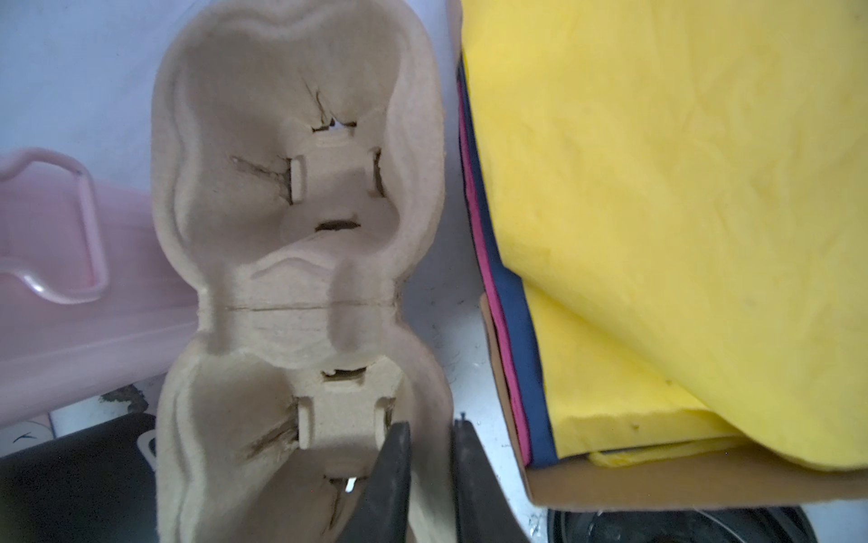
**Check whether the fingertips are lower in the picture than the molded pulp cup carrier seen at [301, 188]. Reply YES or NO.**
YES.

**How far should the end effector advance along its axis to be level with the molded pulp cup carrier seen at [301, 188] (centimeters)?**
About 8.3 centimeters.

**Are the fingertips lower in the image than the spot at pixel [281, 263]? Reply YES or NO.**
YES.

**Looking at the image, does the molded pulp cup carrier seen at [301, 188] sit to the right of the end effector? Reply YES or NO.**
NO.

